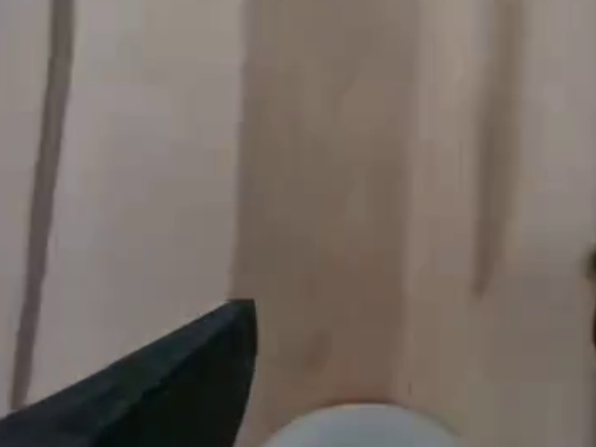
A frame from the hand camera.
Range to the spot at (148,183)? (Unit: m) Return JSON.
Answer:
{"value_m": 0.143}
Distance of the spot at (551,160) from the lens? (Unit: m) Return JSON.
Answer:
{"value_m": 0.128}
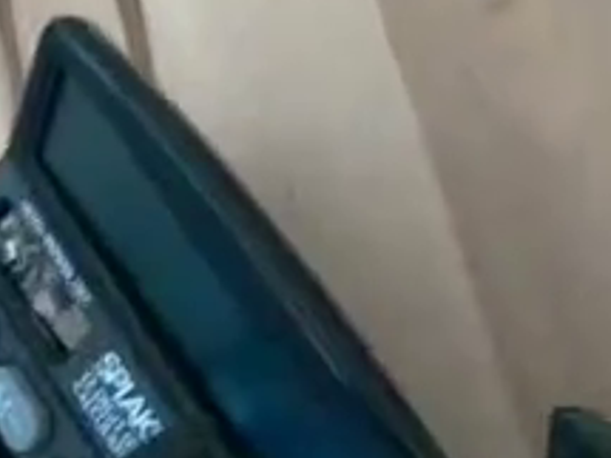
Range to the spot at (137,331)? (Unit: m) Return JSON.
Answer:
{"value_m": 0.144}
Distance of the spot at (152,376) from the lens? (Unit: m) Return JSON.
Answer:
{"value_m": 0.142}
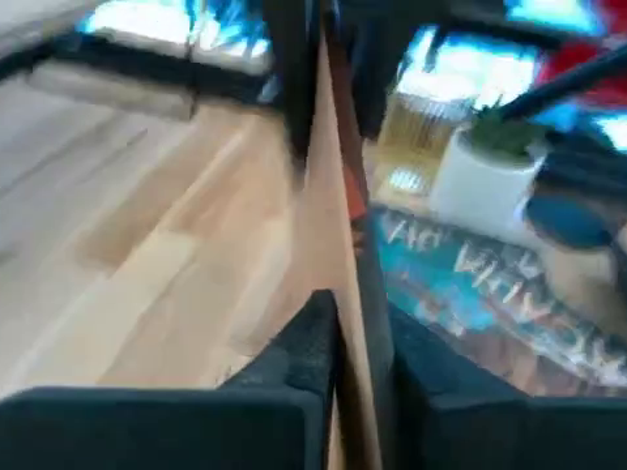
Range to the spot at (591,180)? (Unit: m) Return JSON.
Answer:
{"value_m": 0.416}
Distance of the spot at (385,370) from the lens? (Unit: m) Return JSON.
Answer:
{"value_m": 0.067}
